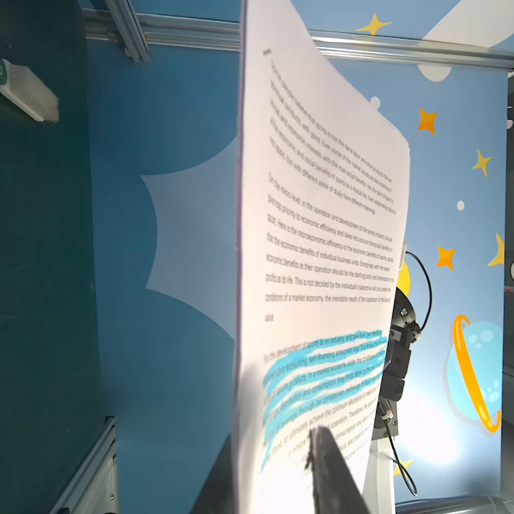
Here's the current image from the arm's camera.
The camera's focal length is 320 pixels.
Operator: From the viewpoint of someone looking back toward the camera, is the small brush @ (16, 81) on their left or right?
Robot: right
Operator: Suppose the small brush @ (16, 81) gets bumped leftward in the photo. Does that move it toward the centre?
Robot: no
